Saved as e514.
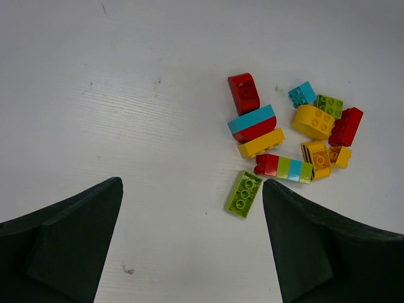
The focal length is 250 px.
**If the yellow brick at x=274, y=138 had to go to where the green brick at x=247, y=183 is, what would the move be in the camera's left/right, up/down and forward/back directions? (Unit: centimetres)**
left: 3.7 cm, down: 6.6 cm, forward: 0.9 cm

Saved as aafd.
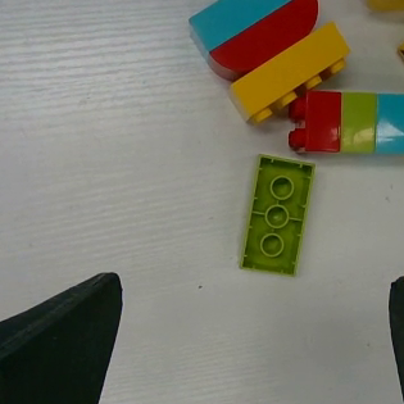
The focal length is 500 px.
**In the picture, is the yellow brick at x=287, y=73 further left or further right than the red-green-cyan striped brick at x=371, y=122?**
left

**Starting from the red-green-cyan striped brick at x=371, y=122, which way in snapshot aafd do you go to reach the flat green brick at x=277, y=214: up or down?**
down

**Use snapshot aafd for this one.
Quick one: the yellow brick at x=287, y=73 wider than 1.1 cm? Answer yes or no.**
yes

